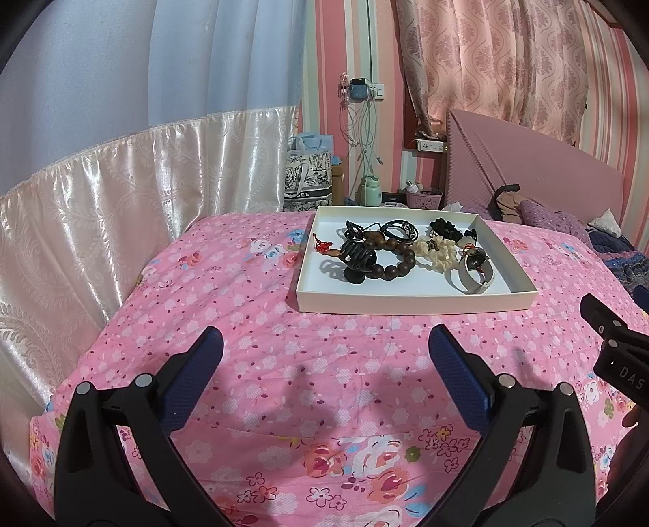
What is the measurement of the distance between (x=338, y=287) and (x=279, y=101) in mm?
656

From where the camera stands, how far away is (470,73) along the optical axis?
897mm

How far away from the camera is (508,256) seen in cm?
33.4

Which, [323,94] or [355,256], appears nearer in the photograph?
[355,256]

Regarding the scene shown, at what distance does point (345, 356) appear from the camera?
0.247 meters

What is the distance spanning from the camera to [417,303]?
27.6 cm

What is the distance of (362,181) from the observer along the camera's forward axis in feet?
4.445

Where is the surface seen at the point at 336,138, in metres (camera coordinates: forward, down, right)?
(1.248, -0.647, 0.064)

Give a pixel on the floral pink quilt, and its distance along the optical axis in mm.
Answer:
(284,365), 239 mm

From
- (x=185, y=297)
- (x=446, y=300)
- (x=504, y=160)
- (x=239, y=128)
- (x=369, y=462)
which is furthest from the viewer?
(x=504, y=160)

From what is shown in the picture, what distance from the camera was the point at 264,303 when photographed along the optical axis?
30.0 cm

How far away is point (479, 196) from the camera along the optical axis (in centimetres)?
116.3

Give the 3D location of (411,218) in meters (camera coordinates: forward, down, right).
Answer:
(0.466, -0.079, 0.170)

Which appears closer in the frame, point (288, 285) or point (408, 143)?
point (288, 285)

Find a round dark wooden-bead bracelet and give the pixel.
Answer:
(390, 260)

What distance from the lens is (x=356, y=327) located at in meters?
0.280

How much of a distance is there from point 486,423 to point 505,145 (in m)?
1.536

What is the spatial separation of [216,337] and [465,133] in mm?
1411

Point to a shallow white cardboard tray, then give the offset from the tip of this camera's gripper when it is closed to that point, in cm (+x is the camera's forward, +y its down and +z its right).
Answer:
(414, 302), offset (14.5, 1.6, 10.5)

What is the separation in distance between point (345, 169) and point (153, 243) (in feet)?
3.749

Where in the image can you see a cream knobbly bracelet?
(440, 251)
